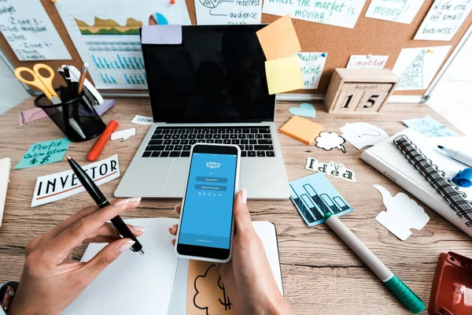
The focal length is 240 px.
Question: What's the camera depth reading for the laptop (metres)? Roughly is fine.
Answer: 0.48

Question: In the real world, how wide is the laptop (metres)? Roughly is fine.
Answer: 0.34

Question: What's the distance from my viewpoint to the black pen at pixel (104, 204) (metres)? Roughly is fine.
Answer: 0.29

